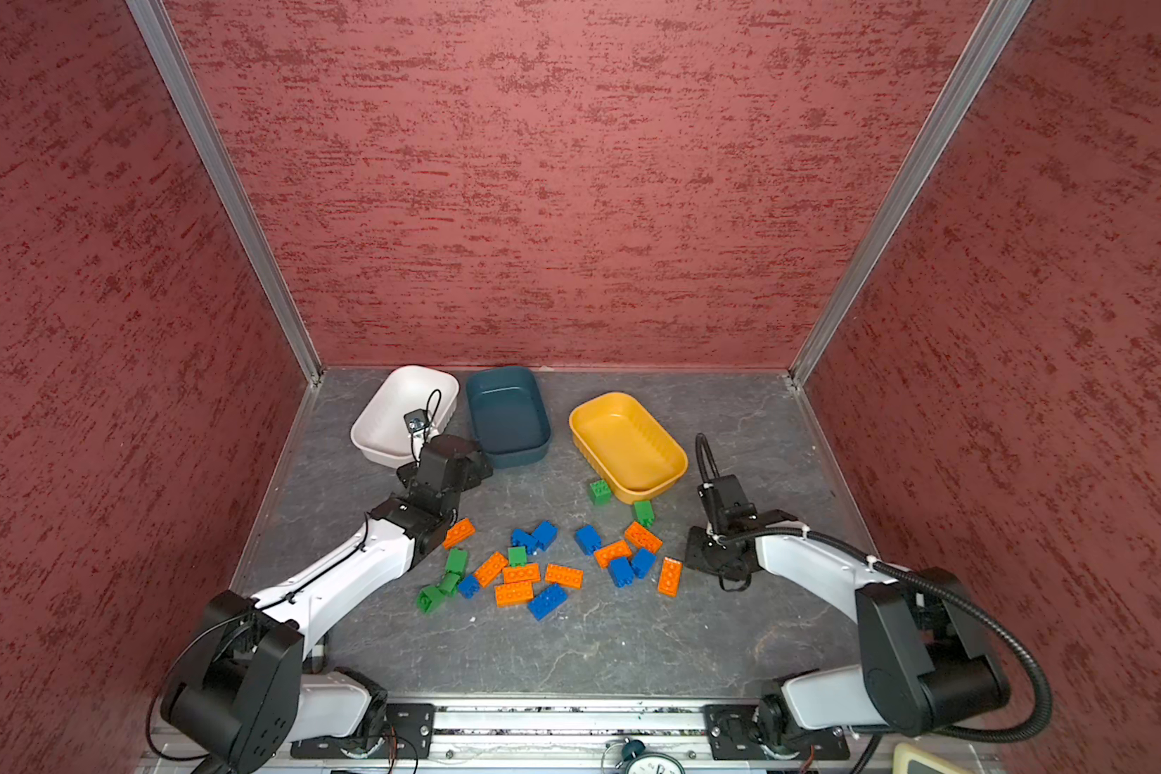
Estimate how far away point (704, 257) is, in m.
1.023
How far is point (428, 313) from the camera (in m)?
1.147
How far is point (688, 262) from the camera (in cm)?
103.0
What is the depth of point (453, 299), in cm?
110.7
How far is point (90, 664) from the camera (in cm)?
65.4
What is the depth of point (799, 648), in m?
0.837
